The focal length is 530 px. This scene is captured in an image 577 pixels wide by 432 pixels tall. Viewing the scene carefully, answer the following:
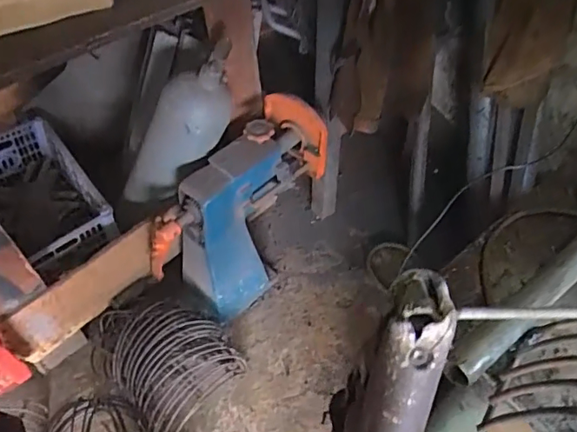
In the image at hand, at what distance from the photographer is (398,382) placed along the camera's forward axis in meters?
0.203

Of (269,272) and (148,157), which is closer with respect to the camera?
(148,157)

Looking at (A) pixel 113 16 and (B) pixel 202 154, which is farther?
(B) pixel 202 154

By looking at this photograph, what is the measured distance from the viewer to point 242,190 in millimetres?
1199

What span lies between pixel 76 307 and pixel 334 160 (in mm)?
757

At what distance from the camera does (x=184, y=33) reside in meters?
1.264

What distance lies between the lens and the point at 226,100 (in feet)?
3.643

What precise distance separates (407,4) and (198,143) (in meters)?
0.515

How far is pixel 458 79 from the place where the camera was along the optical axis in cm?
162.9

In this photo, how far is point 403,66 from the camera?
1177mm

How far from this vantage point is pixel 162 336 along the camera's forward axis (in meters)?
1.195

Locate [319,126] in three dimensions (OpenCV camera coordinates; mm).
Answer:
(74, -216, 1271)

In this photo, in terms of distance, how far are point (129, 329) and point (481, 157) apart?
99.3 centimetres

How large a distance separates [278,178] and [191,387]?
513 millimetres

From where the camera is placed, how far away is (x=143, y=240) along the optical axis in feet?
4.071

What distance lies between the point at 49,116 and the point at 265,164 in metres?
0.797

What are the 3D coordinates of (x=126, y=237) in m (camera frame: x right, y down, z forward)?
(-0.378, 0.051, 1.230)

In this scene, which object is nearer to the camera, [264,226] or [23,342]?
[23,342]

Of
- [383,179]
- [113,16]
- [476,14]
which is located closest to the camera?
[113,16]

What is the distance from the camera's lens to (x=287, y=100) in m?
1.302

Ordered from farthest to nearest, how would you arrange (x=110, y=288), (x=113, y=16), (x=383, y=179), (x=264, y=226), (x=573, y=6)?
1. (x=383, y=179)
2. (x=264, y=226)
3. (x=110, y=288)
4. (x=573, y=6)
5. (x=113, y=16)

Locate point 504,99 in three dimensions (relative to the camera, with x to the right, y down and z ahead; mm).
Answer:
(509, -275, 1245)

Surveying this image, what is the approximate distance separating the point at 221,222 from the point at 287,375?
41.8 centimetres
